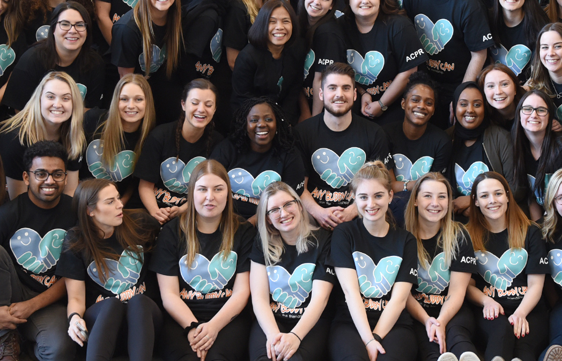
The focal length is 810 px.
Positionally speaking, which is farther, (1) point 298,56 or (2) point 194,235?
(1) point 298,56

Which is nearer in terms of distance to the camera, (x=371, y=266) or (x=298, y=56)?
(x=371, y=266)

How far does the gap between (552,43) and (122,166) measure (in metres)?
1.80

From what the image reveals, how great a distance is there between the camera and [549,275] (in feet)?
9.85

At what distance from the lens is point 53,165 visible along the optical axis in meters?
2.94

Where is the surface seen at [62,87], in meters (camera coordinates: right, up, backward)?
(-0.83, 0.36, -3.09)

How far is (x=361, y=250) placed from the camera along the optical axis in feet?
9.35

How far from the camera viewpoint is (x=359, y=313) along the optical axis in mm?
2772

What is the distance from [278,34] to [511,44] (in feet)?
3.53

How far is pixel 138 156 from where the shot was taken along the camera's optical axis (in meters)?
3.23

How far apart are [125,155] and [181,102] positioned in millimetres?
315

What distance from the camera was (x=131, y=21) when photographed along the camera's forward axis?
3421mm

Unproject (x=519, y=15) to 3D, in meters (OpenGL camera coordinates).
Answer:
(1.06, 0.73, -3.50)

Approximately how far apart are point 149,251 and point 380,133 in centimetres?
102

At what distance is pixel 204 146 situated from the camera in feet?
10.6

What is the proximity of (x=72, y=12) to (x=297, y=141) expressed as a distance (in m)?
1.06

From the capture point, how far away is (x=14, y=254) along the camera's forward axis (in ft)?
9.76

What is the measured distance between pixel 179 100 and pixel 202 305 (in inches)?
38.9

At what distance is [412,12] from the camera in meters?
3.66

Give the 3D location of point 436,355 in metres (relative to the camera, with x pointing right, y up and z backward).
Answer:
(0.53, -0.59, -2.75)
